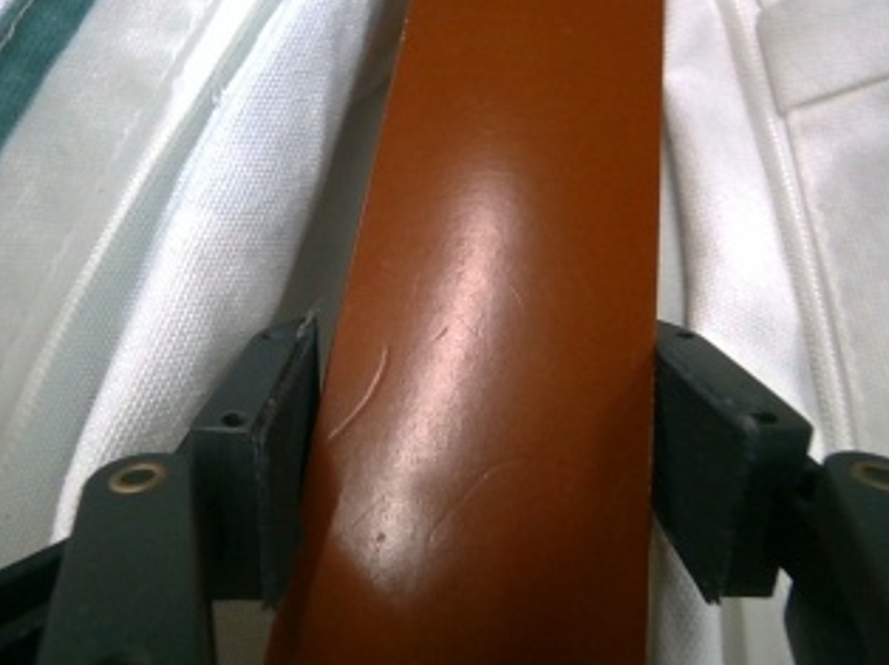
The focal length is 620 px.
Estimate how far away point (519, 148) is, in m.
0.092
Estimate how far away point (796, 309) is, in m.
0.130
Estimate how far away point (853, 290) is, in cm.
12.5
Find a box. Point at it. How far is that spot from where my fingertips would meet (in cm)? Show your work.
Where the fingertips would meet: at (460, 369), depth ≈ 11.4 cm
Box: at (499, 340), depth ≈ 8.3 cm
Forward = object depth − fingertip depth = 8.3 − 11.4 = -3.1 cm
Right of the fingertips ≈ 0.3 cm
Down from the fingertips ≈ -0.6 cm
Total distance = √(forward² + right² + down²) = √((-3.1)² + 0.3² + (-0.6)²) = 3.2 cm
